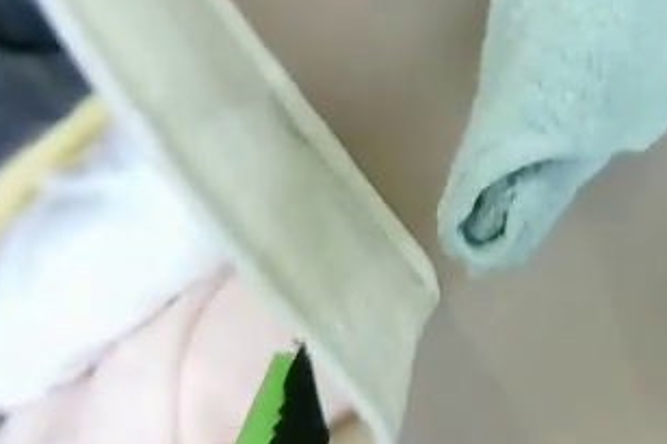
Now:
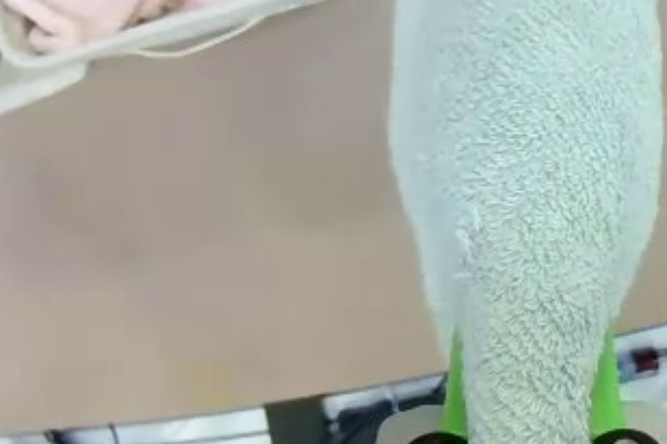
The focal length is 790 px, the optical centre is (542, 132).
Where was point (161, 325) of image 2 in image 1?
out of view
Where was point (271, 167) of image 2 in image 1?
out of view
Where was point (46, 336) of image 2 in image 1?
out of view
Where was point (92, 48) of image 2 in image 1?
out of view
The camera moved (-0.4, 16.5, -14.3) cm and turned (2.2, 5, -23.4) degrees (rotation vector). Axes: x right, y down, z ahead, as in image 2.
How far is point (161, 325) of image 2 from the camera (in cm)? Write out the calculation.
In image 1: out of view, so can't triangulate
Estimated depth ≈ 54.8 cm
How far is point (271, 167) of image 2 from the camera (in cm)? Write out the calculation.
In image 1: out of view, so can't triangulate
Estimated depth ≈ 53.1 cm
